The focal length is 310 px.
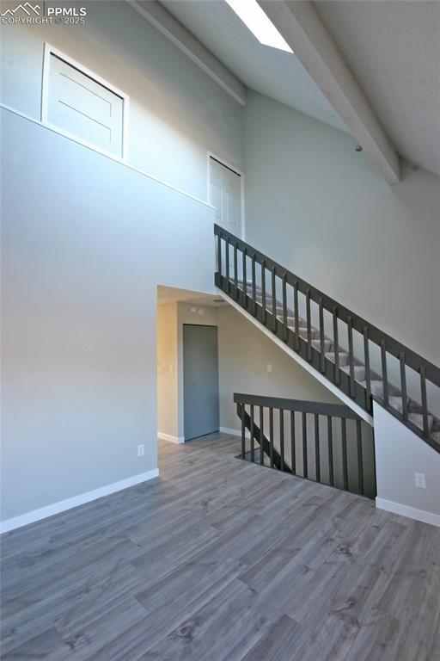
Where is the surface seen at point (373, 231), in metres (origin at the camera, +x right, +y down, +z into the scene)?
(2.18, -1.41, 4.35)

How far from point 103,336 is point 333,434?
3731 mm

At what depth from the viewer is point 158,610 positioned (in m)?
1.80

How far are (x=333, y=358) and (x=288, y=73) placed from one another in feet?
12.6

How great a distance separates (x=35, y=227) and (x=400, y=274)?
170 inches

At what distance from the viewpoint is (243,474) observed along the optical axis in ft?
12.2

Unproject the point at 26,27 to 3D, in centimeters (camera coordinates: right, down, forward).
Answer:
(-203, -318, 321)

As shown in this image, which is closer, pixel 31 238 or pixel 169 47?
pixel 31 238

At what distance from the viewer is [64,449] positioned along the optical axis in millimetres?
2951

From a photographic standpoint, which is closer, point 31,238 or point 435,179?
point 31,238

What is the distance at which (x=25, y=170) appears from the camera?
282 cm

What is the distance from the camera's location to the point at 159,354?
5.37 metres

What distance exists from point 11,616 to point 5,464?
1.13m

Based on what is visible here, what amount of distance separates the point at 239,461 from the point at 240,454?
11.5 inches

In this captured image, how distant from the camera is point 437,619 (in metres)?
1.72

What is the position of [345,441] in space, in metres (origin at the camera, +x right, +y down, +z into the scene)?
(1.36, 1.20, 3.33)

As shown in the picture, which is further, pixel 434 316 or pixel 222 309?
pixel 222 309

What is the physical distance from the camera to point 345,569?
2.12 m

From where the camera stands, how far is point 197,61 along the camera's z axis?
512 cm

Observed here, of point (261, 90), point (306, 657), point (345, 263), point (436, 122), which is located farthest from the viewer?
point (261, 90)

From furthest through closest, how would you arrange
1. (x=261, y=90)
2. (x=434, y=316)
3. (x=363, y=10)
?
(x=261, y=90) > (x=434, y=316) > (x=363, y=10)

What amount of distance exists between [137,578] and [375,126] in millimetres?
4393

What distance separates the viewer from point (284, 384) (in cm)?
521
